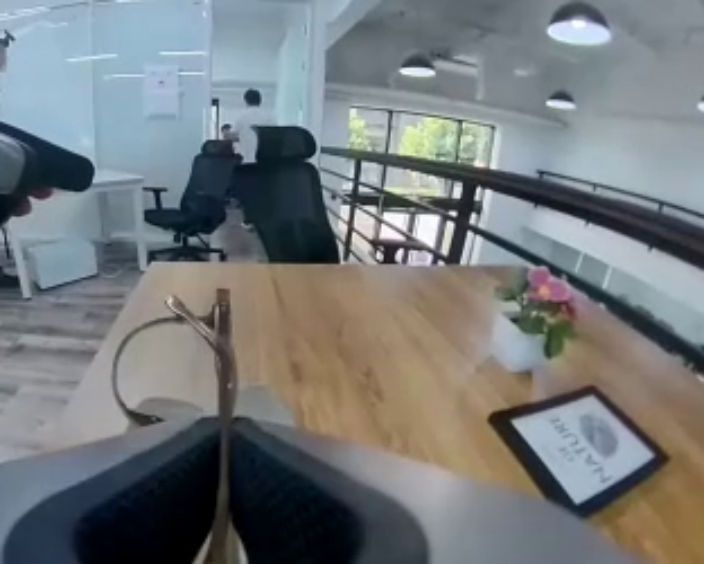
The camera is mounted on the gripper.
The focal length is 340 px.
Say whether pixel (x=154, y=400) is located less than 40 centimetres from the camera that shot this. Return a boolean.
True
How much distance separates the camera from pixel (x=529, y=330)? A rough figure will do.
Roughly 47 centimetres.
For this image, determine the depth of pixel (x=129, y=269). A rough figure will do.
That's 227 centimetres.
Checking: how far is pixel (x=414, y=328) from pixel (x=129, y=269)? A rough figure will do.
248 centimetres
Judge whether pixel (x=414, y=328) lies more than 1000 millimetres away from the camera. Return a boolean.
False
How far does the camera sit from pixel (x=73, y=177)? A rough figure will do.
Looks like 16 centimetres.
